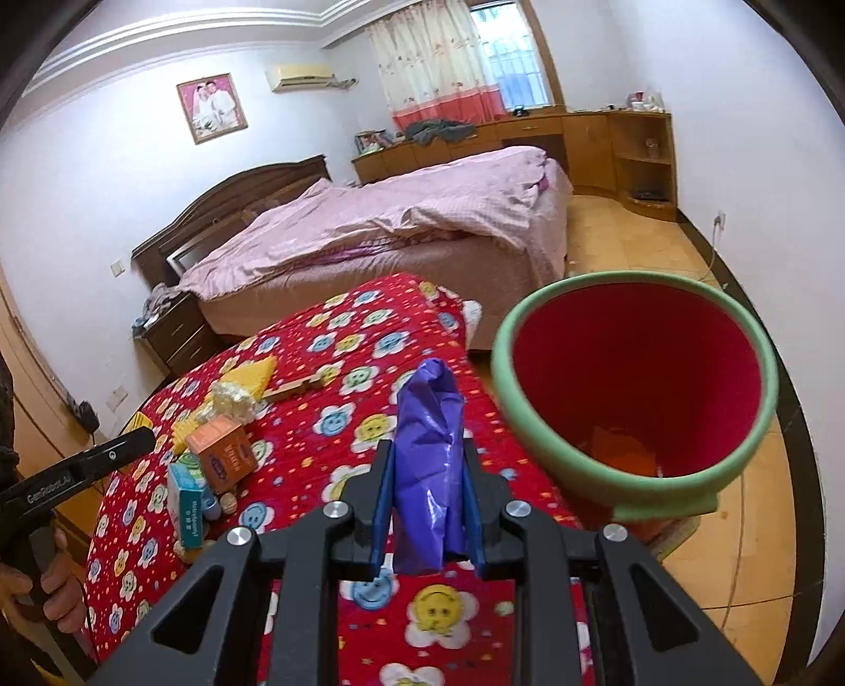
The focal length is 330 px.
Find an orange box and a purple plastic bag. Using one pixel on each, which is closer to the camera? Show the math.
Orange box: pixel (221, 446), depth ≈ 22.0 cm
Purple plastic bag: pixel (429, 425), depth ≈ 11.3 cm
Depths: 11.3 < 22.0
Closer to the camera: purple plastic bag
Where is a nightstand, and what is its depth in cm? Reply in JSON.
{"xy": [180, 336], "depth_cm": 152.8}
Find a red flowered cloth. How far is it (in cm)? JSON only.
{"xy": [368, 336], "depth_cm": 35.9}
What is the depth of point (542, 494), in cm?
16.9
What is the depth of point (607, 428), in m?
0.400
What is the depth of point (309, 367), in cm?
35.2
